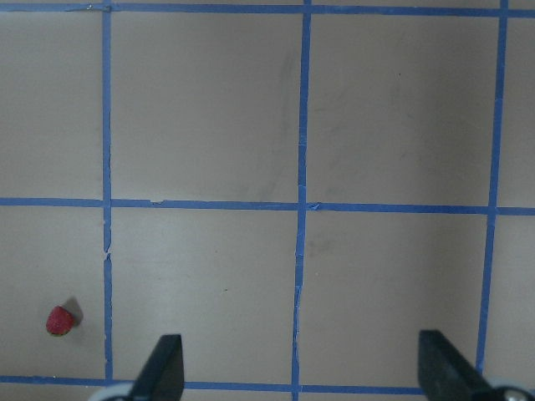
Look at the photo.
How far apart are the fingertips and the red strawberry? Tell me briefly.
Answer: About 417 millimeters straight-line.
